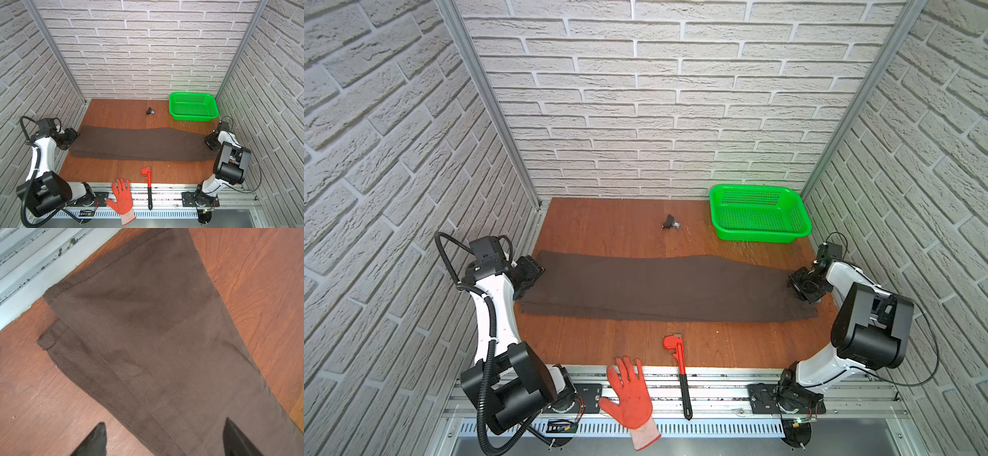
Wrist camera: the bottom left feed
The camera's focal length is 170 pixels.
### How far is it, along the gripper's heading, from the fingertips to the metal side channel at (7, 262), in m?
about 0.165 metres

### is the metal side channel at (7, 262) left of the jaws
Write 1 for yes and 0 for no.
1

